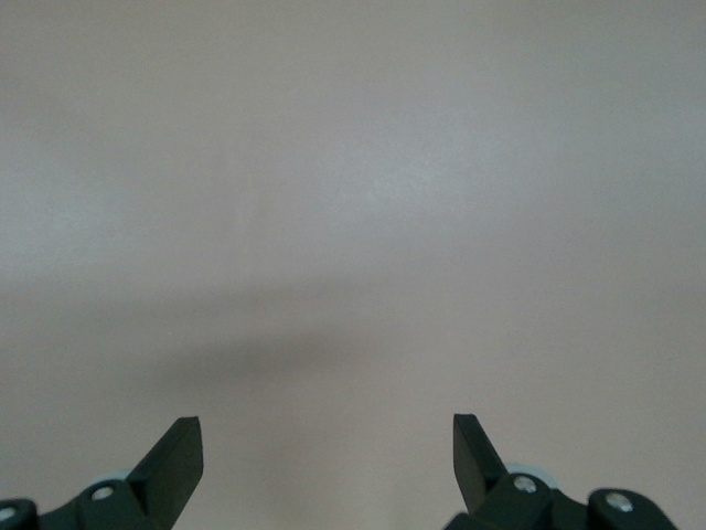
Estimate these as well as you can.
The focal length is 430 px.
1. For my depth test, please say which of the spot at pixel [127, 502] and the spot at pixel [47, 362] is the farther object.
the spot at pixel [47, 362]
2. The spot at pixel [56, 468] to the spot at pixel [47, 362], how far?
about 16.8cm
3. what is distance between the spot at pixel [145, 364] and the spot at pixel [192, 377]
about 7.3cm
4. What depth would a depth sensor at the camera report for the spot at pixel [506, 456]?
about 64.7cm
5. Please verify whether the lens is less than 90cm from the spot at pixel [56, 468]. Reply YES or NO.
YES
6. Estimate how far from the lens the spot at pixel [145, 364] is.
about 63.5cm
